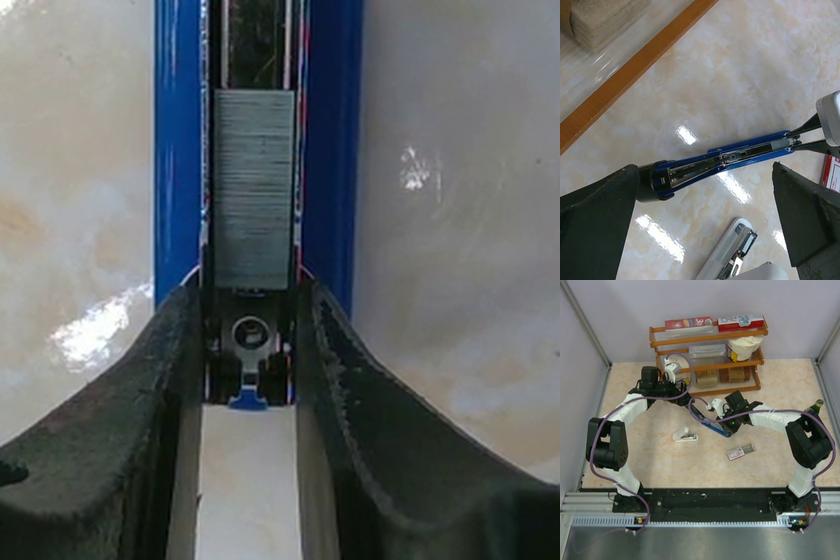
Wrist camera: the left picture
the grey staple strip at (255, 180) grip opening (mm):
12
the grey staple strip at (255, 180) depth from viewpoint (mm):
135
